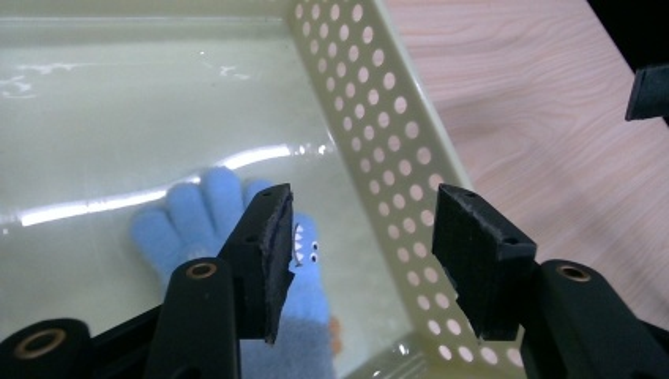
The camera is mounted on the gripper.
From the viewpoint of this photo, the blue knitted glove at (x=193, y=221) is 17 cm away.
From the viewpoint of this photo, the spot at pixel (x=515, y=316) is 7 cm away.
In the comparison between the spot at pixel (x=515, y=86) and the spot at pixel (x=332, y=76), the closer to the camera is the spot at pixel (x=332, y=76).
